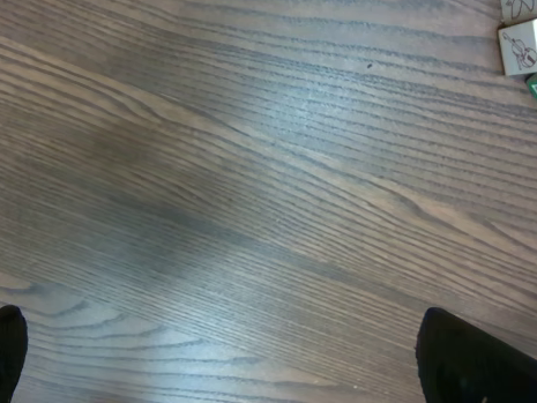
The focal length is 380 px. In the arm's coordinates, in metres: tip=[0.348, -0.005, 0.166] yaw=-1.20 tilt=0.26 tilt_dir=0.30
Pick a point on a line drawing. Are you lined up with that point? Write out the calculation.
Line drawing: at (527, 56)
Where the gripper would land: (210, 195)
Offset right in the picture ≈ 0.192 m
Offset up in the picture ≈ 0.094 m
Picture right, in the arm's axes = (cos(yaw), sin(yaw)) = (cos(-1.20), sin(-1.20)) = (0.362, -0.932)
Picture up, in the arm's axes = (-sin(yaw), cos(yaw)) = (0.932, 0.362)
Move = offset right × picture right + offset up × picture up = 0.192 × (0.362, -0.932) + 0.094 × (0.932, 0.362) = (0.157, -0.145) m
Goal = tip + move = (0.348, -0.005) + (0.157, -0.145) = (0.505, -0.150) m
Length of the move = √(0.157² + (-0.145)²) = 0.214 m
Lined up (within 0.02 m)? 0.214 ≥ 0.02, so no
